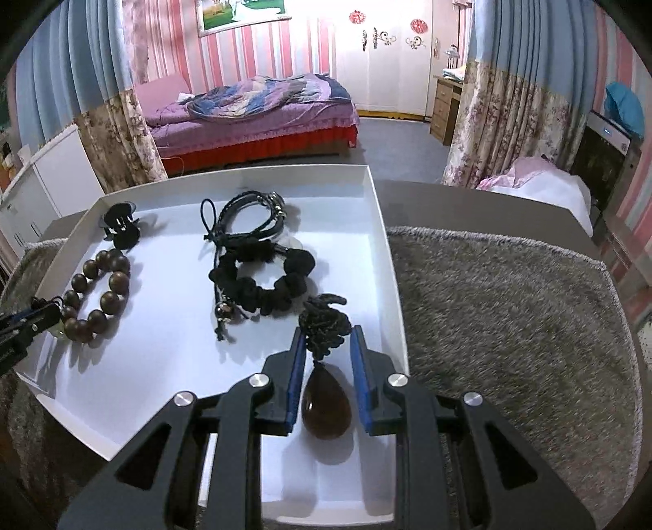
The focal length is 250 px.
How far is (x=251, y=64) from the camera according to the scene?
102.56 inches

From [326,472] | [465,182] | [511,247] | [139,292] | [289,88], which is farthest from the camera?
[289,88]

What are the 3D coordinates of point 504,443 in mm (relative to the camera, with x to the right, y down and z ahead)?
(51, 50, 44)

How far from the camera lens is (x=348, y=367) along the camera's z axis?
13.1 cm

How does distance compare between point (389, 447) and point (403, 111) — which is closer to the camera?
point (389, 447)

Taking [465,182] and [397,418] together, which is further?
[465,182]

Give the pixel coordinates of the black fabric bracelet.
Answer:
(264, 281)

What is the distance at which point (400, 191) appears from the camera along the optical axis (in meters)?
0.255

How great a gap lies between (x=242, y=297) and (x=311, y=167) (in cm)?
12.9

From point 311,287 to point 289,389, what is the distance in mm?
93

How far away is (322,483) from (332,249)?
15.6 cm

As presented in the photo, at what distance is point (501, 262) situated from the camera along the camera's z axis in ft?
0.587

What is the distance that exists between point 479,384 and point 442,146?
2767 mm

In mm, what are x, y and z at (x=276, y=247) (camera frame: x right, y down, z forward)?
(-35, -15, 174)

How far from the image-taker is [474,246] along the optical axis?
0.191 metres

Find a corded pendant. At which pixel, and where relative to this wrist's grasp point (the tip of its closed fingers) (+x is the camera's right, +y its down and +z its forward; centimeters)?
[326,402], offset (-0.1, 2.7, -2.2)

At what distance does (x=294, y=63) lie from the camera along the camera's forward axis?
2.655 metres

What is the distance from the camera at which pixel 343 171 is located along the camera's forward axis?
210 millimetres

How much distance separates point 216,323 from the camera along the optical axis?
0.149 m

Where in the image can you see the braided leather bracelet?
(252, 216)
